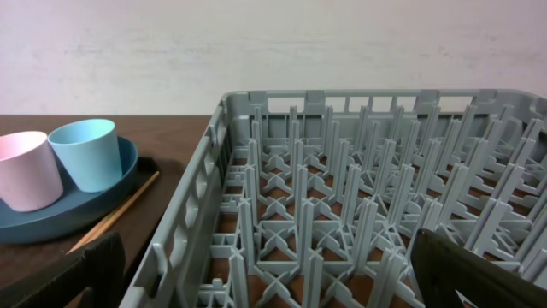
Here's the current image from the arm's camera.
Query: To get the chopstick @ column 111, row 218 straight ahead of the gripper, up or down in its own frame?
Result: Down.
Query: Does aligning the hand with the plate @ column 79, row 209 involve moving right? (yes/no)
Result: No.
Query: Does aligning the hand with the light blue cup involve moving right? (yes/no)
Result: No.
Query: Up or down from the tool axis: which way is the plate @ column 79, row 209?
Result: Down.
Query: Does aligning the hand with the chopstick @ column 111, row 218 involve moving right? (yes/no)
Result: No.
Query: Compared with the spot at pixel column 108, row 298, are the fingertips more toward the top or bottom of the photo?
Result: Top.
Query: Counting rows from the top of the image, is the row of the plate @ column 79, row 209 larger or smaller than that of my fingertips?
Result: Smaller.
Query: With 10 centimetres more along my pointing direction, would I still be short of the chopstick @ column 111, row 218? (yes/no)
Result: Yes.
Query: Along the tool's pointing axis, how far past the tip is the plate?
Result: 16.6 centimetres.
